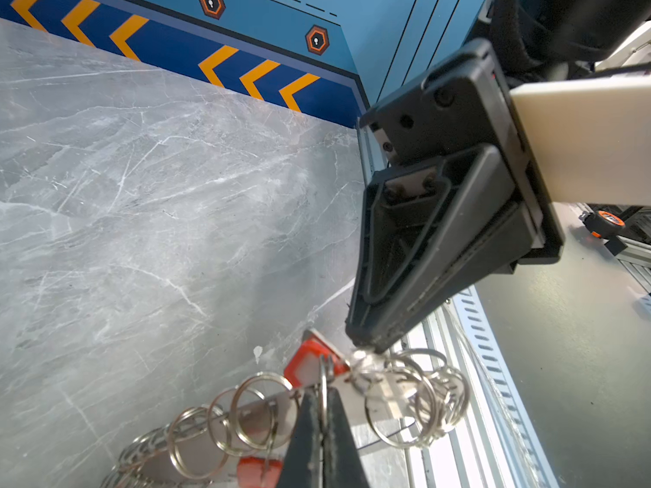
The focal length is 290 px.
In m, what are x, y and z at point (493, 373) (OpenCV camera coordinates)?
(0.170, 0.122, 0.299)

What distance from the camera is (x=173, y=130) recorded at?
0.405m

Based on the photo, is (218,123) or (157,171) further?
(218,123)

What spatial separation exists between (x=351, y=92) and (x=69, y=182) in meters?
0.504

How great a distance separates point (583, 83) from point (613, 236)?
670 mm

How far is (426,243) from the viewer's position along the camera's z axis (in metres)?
0.110

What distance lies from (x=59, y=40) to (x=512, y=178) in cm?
70.1

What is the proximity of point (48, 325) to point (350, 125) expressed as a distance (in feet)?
1.936

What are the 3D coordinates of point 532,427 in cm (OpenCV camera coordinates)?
(19.1, 15.7, 27.3)

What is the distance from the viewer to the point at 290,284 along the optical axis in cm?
29.4

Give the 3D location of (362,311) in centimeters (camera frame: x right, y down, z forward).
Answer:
(1.4, 2.4, 11.0)

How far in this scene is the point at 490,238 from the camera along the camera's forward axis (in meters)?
0.111

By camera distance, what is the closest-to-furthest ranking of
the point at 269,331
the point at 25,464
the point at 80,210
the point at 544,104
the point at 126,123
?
1. the point at 544,104
2. the point at 25,464
3. the point at 269,331
4. the point at 80,210
5. the point at 126,123

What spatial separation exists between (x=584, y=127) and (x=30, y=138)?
475 mm

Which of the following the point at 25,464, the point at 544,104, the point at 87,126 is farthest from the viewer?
the point at 87,126

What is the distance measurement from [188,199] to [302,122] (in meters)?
0.291

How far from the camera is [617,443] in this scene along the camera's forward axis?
0.951ft

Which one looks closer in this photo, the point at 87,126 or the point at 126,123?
the point at 87,126

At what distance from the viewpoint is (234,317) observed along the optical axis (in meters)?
0.254

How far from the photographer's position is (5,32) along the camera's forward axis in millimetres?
445

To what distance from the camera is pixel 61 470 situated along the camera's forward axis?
164 mm

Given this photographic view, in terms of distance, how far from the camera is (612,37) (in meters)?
0.130

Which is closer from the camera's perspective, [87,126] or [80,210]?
[80,210]
